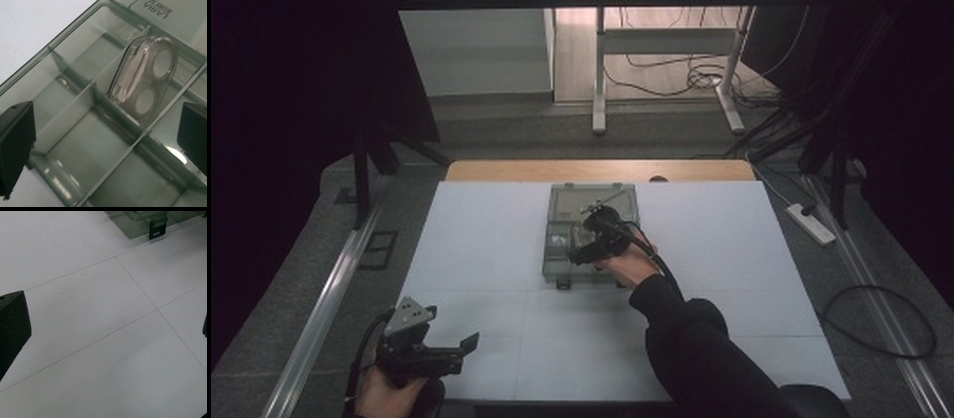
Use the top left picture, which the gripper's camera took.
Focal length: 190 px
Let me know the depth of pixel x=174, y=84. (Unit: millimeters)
169 millimeters
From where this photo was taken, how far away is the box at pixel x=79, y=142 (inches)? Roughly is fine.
6 inches
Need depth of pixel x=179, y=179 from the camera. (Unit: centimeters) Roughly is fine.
14 centimeters
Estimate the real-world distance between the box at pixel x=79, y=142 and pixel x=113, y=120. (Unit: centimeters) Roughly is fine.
3 centimeters
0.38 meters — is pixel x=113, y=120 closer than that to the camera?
yes
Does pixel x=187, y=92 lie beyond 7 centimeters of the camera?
yes
